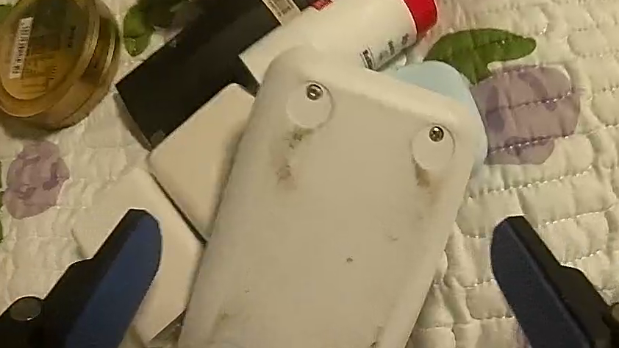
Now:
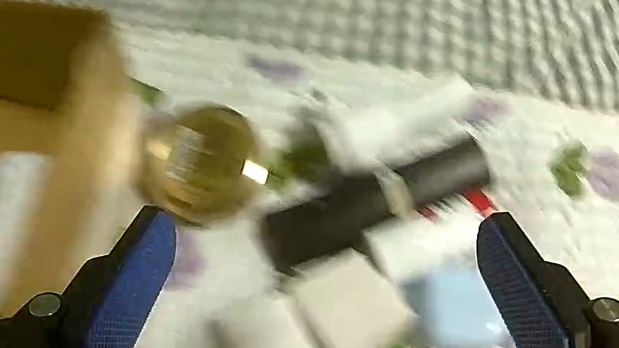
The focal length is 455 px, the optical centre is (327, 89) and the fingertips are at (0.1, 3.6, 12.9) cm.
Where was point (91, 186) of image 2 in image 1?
out of view
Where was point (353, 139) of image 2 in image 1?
out of view
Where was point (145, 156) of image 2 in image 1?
out of view
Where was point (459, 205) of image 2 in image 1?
out of view
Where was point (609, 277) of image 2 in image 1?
[613, 32]
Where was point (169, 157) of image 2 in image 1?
[8, 59]
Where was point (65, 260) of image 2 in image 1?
out of view
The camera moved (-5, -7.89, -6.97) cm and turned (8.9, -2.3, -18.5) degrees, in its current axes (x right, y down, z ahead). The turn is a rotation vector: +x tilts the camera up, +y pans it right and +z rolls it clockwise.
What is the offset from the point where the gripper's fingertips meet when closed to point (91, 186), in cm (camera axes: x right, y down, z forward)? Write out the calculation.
Same point in image 1: out of view, so can't triangulate
Depth by eye ≈ 20.1 cm
Right of the camera ≈ -11.7 cm
Down from the camera ≈ 4.8 cm
Offset = (right, down, depth) − fingertips = (-11.7, 4.8, 20.1) − (0.1, 3.6, 12.9) = (-11.8, 1.2, 7.2) cm
Between the fingers? no
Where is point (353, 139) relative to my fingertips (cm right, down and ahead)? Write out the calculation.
Same point in image 1: out of view, so can't triangulate
Depth by eye ≈ 26.6 cm
Right of the camera = (x − centre x) × depth ÷ focal length = (353 − 327) × 26.6 ÷ 455 = 1.5 cm
Down from the camera = (y − centre y) × depth ÷ focal length = (139 − 89) × 26.6 ÷ 455 = 2.9 cm
Offset = (right, down, depth) − fingertips = (1.5, 2.9, 26.6) − (0.1, 3.6, 12.9) = (1.4, -0.7, 13.7) cm
Between the fingers? no
